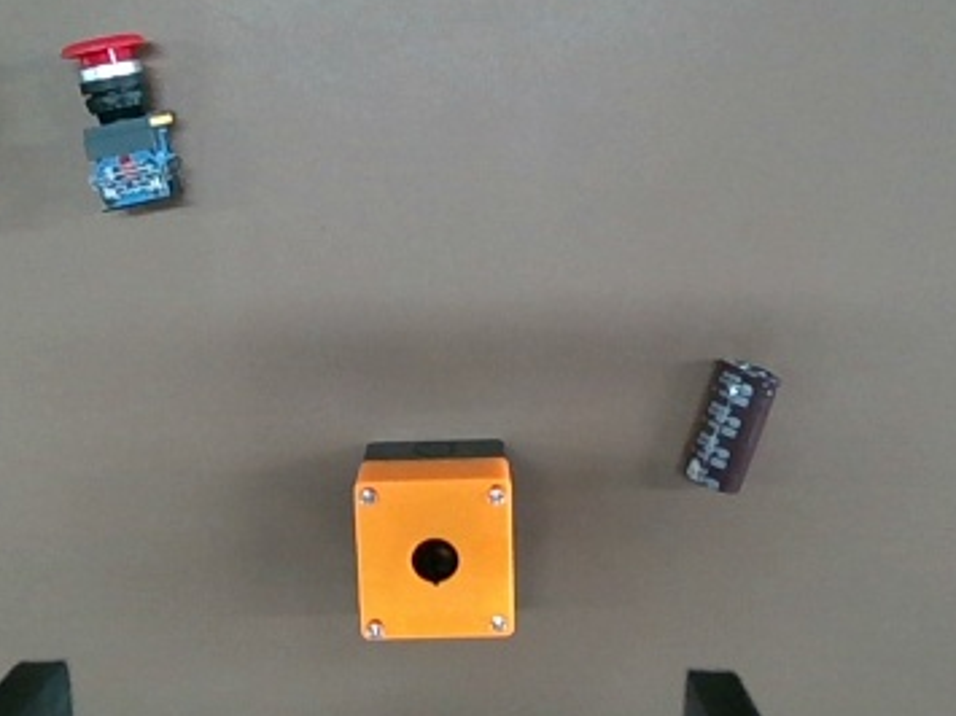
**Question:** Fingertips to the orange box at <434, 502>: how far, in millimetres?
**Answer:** 318 millimetres

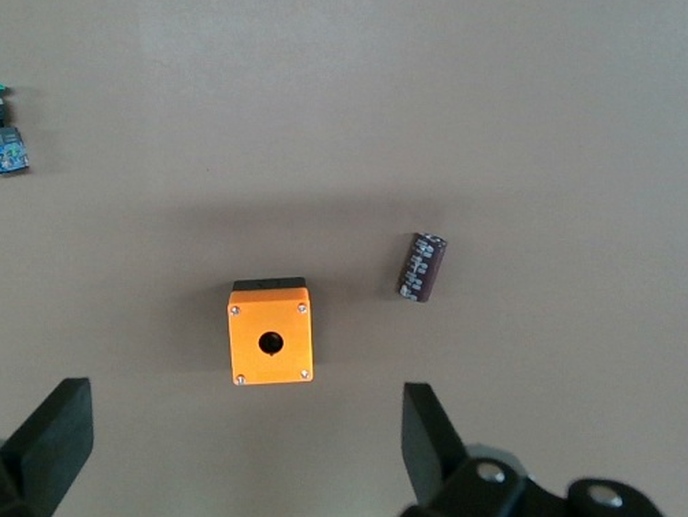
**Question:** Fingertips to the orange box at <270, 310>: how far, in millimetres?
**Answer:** 306 millimetres

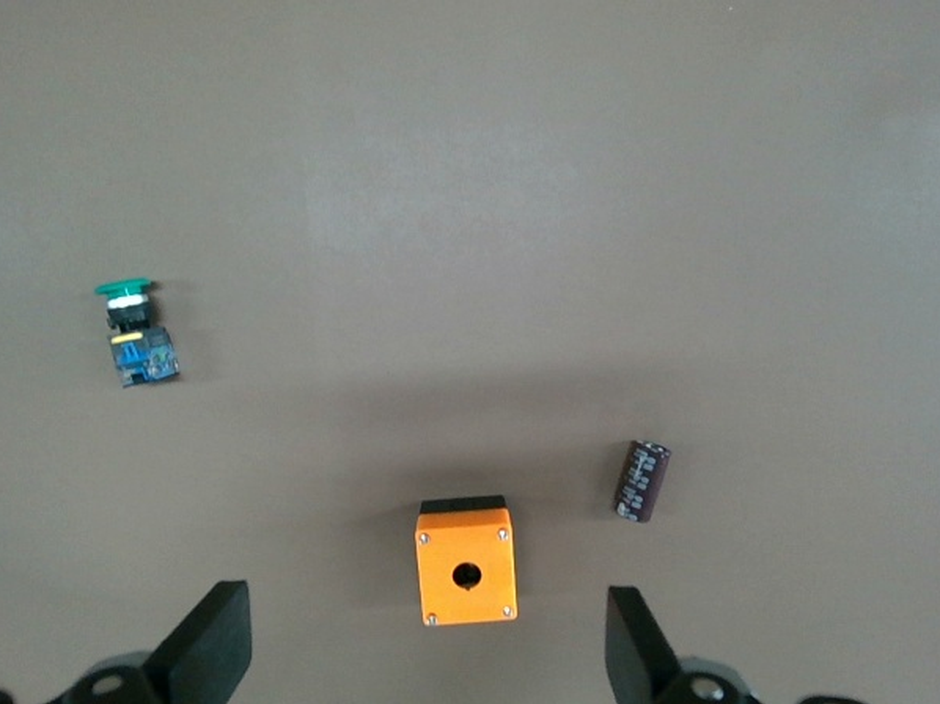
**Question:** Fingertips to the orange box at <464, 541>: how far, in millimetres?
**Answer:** 299 millimetres

